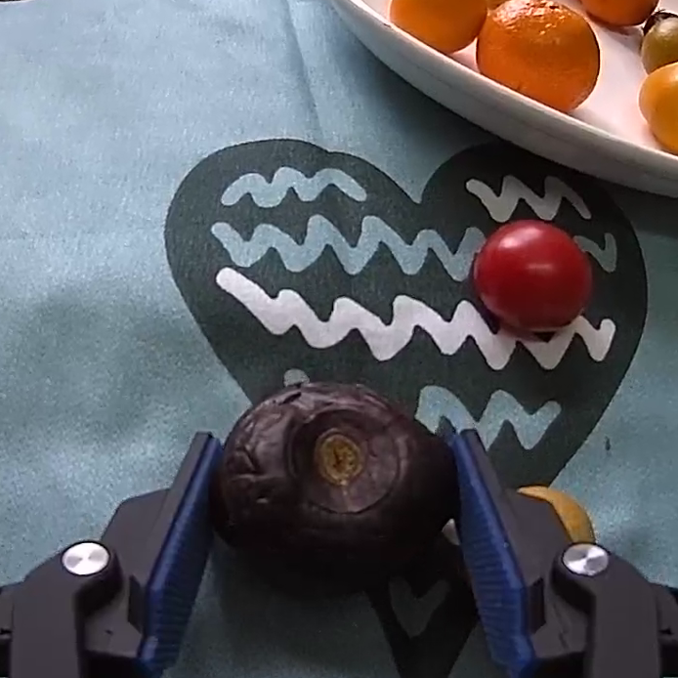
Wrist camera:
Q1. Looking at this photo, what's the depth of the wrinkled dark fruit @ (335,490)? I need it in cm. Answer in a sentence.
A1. The wrinkled dark fruit @ (335,490) lies at roughly 10.3 cm from the camera.

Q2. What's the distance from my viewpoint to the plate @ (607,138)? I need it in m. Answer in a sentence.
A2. The plate @ (607,138) appears at a camera distance of 0.156 m.

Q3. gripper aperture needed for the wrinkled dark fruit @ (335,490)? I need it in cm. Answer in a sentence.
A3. The true width of the wrinkled dark fruit @ (335,490) is 4.2 cm.

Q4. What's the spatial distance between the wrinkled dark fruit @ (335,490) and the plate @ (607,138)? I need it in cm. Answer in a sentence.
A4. Measured point to point, the wrinkled dark fruit @ (335,490) and the plate @ (607,138) are 12.4 cm apart.

